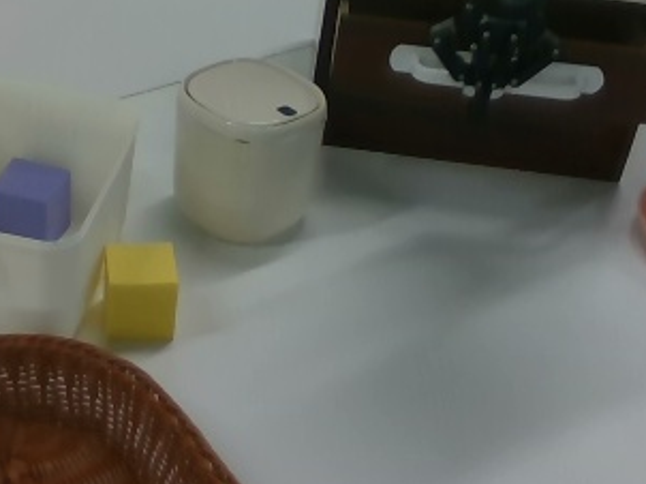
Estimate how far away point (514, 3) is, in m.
1.14
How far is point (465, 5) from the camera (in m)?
1.18
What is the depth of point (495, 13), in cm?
115.2
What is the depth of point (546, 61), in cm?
120.4
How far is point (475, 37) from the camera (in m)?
1.20
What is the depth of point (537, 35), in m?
1.19
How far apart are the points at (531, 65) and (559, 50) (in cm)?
2.9
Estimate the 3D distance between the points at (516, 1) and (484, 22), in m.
0.05
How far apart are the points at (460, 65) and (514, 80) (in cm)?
5.3
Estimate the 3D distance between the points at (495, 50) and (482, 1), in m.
0.07
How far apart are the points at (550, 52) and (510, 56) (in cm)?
3.8
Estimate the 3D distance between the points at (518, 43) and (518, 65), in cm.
4.9
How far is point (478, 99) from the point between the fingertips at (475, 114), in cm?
2.7
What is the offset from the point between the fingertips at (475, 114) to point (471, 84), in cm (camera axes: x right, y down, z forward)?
-1.0, -2.7, -2.9
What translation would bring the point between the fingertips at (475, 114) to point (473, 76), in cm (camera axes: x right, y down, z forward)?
-1.0, -3.4, -4.1
